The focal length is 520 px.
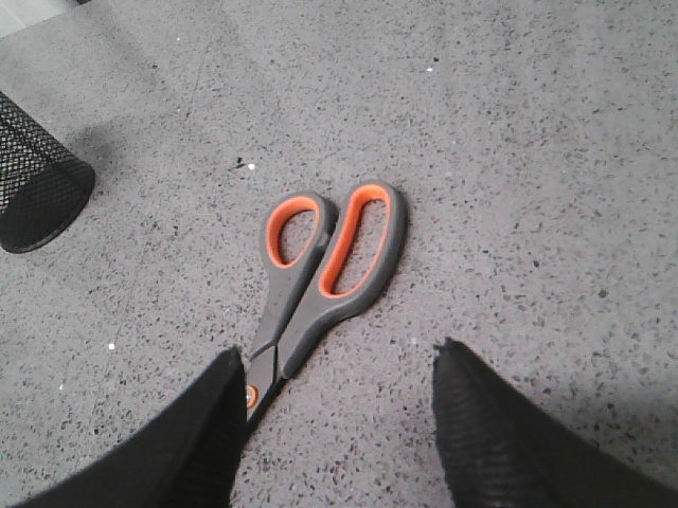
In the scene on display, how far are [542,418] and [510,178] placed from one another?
0.590ft

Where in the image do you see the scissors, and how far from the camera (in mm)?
(318,275), 243 mm

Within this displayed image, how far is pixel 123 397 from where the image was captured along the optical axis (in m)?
0.26

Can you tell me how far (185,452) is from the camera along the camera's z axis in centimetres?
7.4

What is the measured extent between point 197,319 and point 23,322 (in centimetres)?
13.0

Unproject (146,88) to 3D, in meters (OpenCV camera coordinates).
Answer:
(-0.159, -0.126, 0.424)

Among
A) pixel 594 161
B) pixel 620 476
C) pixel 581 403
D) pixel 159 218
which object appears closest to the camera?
pixel 620 476

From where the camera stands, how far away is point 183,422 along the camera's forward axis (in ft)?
0.27

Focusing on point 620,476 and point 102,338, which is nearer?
point 620,476

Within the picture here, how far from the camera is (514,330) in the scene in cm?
20.5

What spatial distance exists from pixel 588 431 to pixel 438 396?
9.6 cm

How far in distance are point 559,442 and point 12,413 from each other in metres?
0.30

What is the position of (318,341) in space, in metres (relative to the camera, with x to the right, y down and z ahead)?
(-0.011, 0.045, 0.236)

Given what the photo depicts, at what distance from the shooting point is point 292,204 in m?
0.28

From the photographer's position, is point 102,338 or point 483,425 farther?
point 102,338

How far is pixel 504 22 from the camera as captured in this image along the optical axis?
0.31 meters

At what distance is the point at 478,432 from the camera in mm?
87

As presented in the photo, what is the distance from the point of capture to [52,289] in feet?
1.07
